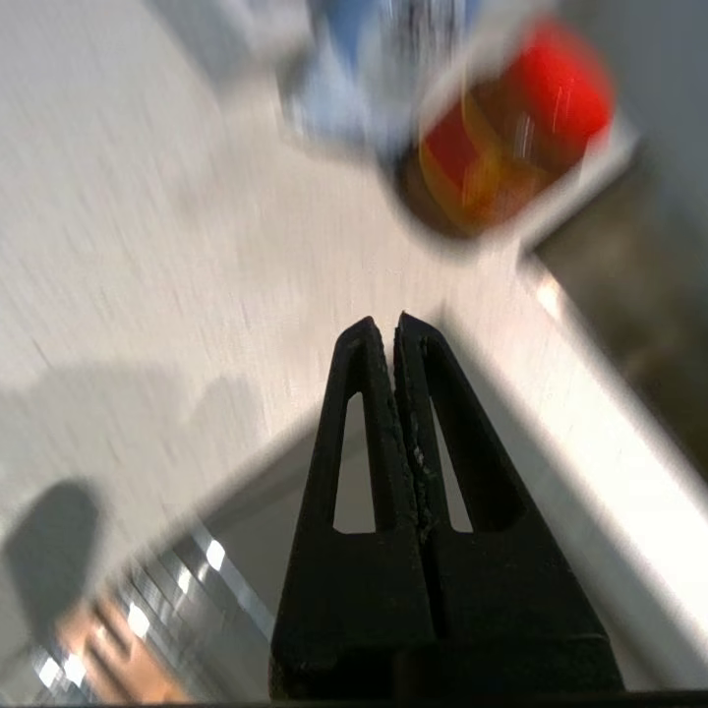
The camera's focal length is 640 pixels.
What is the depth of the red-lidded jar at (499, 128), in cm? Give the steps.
True size: about 7.1 cm
Edges: (464, 92), (552, 184)
Size in the image = sqrt((552 - 464)^2 + (184 - 92)^2) = 127 px
Depth = focal length * true size / size in the image = 640 * 7.1 / 127 = 35.8 cm
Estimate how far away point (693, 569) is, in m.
0.40
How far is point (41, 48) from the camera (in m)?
0.31
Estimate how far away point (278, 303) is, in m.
0.32
